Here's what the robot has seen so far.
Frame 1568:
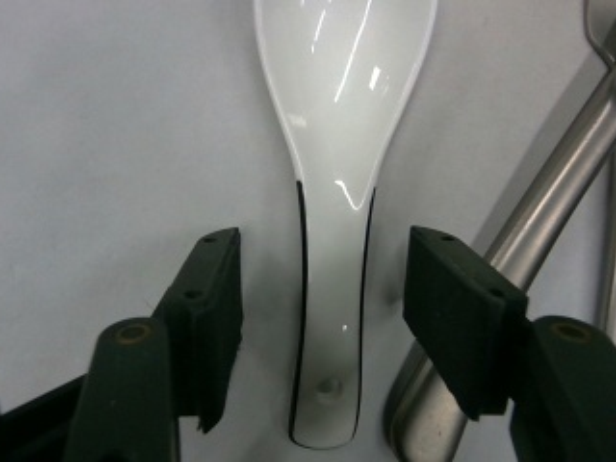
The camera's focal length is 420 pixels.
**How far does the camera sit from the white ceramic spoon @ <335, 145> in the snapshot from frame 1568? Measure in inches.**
around 3.9 inches

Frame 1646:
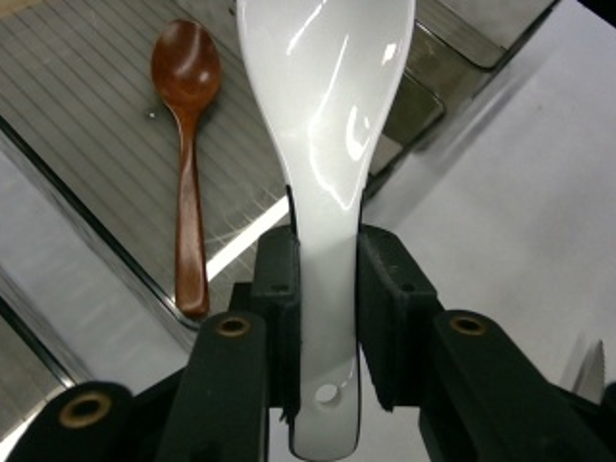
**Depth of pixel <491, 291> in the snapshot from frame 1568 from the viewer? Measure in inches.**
around 2.7 inches

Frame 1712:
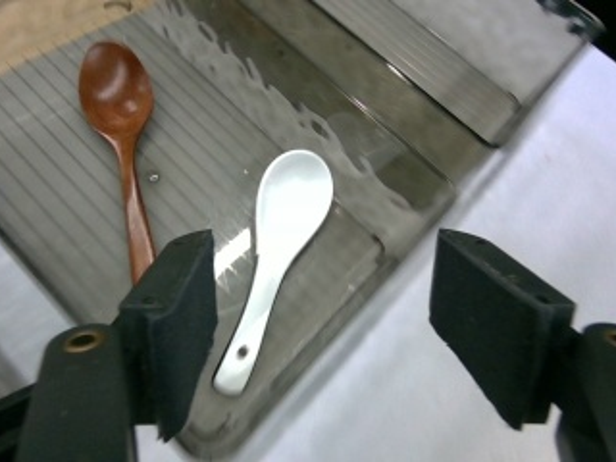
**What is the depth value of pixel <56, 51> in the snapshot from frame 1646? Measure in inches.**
around 9.8 inches

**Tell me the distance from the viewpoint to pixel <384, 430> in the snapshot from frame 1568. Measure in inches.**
around 4.4 inches

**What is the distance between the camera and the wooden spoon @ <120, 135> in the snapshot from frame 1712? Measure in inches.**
around 9.1 inches

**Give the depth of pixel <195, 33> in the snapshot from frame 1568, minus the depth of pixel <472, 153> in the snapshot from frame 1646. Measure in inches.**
-7.4 inches

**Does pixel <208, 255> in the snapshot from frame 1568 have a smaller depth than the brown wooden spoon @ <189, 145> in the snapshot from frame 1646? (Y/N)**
Y

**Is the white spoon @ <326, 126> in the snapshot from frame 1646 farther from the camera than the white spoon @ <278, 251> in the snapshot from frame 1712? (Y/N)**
N

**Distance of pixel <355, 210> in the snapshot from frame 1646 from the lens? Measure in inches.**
around 3.5 inches

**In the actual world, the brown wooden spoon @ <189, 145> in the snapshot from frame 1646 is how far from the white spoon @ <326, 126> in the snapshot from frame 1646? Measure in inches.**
around 6.5 inches

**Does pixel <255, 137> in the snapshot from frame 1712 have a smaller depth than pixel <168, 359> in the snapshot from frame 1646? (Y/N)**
N

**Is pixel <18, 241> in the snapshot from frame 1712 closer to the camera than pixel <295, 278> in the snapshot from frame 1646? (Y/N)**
N

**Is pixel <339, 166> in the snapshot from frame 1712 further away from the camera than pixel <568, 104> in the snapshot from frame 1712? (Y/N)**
N

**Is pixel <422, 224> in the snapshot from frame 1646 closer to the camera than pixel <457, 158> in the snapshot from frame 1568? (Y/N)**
N

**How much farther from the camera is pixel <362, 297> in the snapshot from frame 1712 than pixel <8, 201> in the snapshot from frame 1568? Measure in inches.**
5.6 inches

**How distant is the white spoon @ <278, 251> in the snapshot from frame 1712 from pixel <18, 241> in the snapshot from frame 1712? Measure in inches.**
around 5.3 inches

